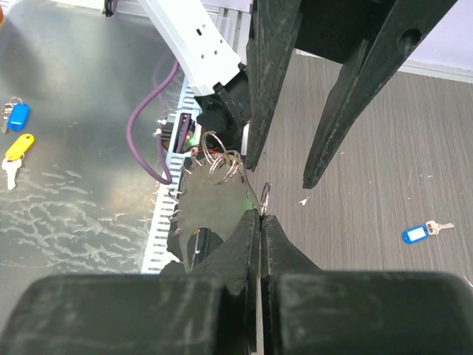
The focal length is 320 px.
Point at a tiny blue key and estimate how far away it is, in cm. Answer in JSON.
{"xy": [19, 112], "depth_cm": 50.1}
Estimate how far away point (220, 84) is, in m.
0.398
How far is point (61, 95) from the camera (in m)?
0.533
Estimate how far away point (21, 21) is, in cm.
58.2
